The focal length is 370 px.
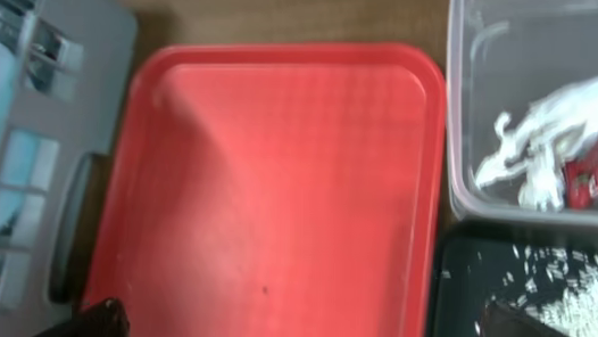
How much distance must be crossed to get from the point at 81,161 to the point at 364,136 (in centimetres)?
27.2

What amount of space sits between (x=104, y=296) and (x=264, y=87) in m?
0.25

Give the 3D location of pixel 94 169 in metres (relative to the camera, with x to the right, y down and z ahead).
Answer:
(-0.210, 0.001, 0.382)

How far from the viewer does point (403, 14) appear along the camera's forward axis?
0.33 metres

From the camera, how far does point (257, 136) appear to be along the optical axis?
0.34 meters

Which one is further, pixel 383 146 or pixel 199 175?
pixel 199 175

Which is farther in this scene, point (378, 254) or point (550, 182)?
point (378, 254)

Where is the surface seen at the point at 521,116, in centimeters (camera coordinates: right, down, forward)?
(16.8, -3.9, 27.6)

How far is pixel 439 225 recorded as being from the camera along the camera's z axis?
27.4cm

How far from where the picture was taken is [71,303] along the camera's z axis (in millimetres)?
354

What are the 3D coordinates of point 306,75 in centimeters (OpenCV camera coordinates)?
(0.7, -8.4, 33.8)

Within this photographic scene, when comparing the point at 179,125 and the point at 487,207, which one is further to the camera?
the point at 179,125

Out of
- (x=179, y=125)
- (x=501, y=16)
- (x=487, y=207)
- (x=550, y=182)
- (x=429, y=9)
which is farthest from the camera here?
(x=179, y=125)

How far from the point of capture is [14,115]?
0.988 feet

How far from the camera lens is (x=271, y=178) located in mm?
326

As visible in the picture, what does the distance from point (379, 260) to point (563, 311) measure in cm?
12.7

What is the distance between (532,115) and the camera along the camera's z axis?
0.25 metres

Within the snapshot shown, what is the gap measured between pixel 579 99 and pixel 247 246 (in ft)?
0.87

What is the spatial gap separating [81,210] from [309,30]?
0.29 m

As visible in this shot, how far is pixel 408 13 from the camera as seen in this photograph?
1.070 feet

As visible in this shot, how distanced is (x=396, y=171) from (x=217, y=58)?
0.20 metres

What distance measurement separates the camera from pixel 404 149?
0.979 feet

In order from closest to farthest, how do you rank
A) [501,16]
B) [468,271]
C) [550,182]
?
[550,182]
[468,271]
[501,16]
